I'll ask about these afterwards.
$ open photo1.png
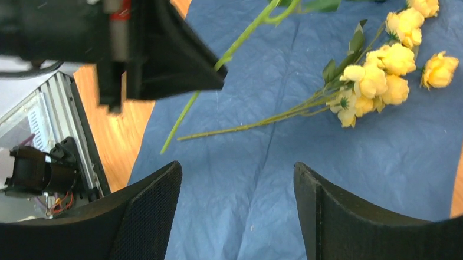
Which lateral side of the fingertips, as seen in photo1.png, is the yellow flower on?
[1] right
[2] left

1

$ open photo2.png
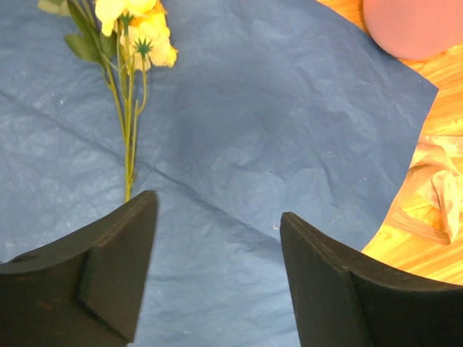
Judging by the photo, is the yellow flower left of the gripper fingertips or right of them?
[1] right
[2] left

2

